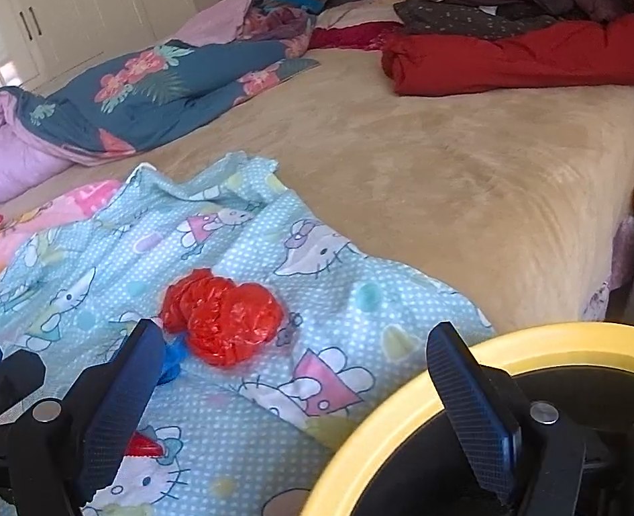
Question: camera distance: the crumpled red plastic bag seen at x=225, y=312 less than the folded red garment seen at x=520, y=56? Return a boolean.
Answer: True

Question: Calculate the distance from the blue floral quilt seen at x=165, y=97 to the folded red garment seen at x=520, y=56.
Answer: It's about 762 mm.

Question: Which one's further back, the spot at x=147, y=143 or the spot at x=251, y=375?
Answer: The spot at x=147, y=143 is further away.

Question: Report the depth value at the blue floral quilt seen at x=165, y=97.
Answer: About 865 mm.

Question: Determine whether the spot at x=23, y=117 or the spot at x=167, y=436 is closer to the camera.
Answer: The spot at x=167, y=436 is in front.

Question: The spot at x=584, y=169 vs the spot at x=208, y=475, which is nearer the lens?
Answer: The spot at x=208, y=475, I think.

